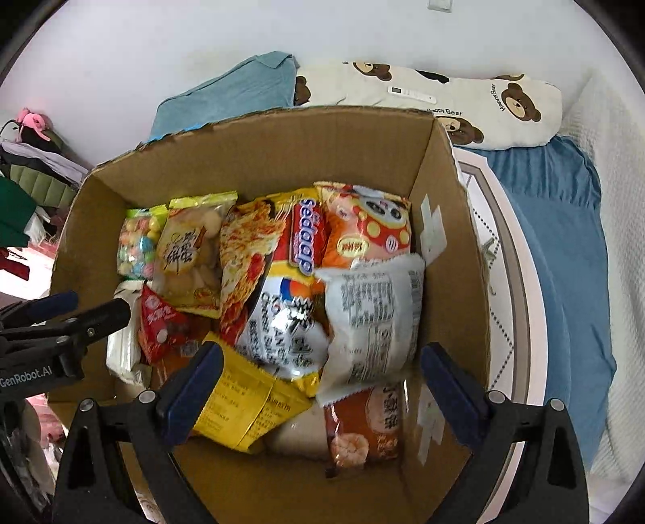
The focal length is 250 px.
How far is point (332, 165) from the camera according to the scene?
0.586 feet

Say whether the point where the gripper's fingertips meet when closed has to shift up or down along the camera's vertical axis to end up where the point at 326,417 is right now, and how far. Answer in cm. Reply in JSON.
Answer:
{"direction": "down", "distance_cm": 6.5}

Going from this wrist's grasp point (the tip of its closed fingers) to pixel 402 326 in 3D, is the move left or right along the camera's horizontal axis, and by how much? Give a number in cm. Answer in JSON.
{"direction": "right", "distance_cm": 5.0}

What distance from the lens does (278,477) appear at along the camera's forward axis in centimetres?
13.4

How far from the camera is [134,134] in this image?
95.3cm

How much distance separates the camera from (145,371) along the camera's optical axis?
0.19 m

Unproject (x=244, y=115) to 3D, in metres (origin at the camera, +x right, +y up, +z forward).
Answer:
(-0.052, 0.106, 0.140)

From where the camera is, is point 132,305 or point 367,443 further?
point 132,305

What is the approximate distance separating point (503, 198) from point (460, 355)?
23.3 centimetres

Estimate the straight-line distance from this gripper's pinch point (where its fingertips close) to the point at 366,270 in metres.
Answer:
0.05

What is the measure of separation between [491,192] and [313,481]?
0.34 m

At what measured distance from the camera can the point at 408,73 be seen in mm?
620

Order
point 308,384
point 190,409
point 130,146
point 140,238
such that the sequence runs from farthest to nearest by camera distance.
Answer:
point 130,146 → point 140,238 → point 308,384 → point 190,409

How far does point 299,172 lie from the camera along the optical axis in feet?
0.62

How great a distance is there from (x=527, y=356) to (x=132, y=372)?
0.37 metres

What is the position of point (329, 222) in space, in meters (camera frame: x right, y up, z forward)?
(0.007, 0.037, 0.183)

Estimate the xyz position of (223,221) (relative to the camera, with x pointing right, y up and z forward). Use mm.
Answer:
(-89, 46, 213)

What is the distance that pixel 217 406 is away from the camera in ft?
0.45

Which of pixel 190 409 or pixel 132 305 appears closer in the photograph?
pixel 190 409

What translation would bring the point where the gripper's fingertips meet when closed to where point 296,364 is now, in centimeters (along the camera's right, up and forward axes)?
(-1.8, -2.8, 3.7)

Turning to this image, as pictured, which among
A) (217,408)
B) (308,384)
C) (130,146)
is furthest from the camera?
(130,146)

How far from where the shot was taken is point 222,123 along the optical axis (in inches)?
5.60

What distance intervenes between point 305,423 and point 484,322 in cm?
15.2

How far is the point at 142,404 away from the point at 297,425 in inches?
5.71

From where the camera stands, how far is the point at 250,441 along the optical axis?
13.5 centimetres

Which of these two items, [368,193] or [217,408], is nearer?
[217,408]

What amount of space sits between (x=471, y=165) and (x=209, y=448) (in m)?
0.41
